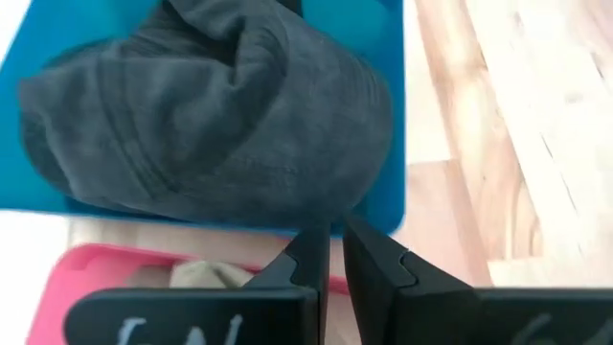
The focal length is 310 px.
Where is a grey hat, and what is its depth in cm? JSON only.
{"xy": [210, 114], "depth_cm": 14.2}
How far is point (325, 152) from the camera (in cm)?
17.2
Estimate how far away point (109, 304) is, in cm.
3.3
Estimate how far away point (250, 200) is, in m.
0.168
